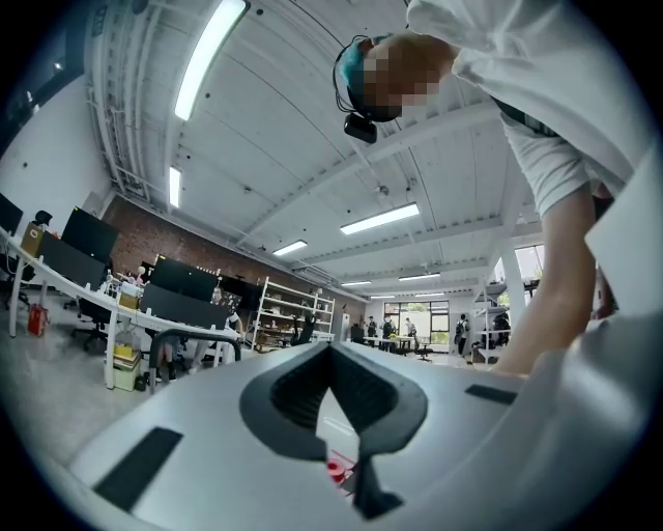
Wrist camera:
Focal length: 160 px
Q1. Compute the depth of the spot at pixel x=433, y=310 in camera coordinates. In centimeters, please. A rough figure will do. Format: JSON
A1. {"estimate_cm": 413}

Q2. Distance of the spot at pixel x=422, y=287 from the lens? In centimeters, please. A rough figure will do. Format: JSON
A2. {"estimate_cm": 418}

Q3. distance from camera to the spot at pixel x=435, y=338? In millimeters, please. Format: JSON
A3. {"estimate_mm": 3863}

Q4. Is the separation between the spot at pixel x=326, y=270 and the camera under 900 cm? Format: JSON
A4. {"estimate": true}

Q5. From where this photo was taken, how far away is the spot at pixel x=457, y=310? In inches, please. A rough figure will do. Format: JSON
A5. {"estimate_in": 155}

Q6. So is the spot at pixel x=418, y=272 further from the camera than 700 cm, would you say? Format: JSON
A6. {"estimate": false}

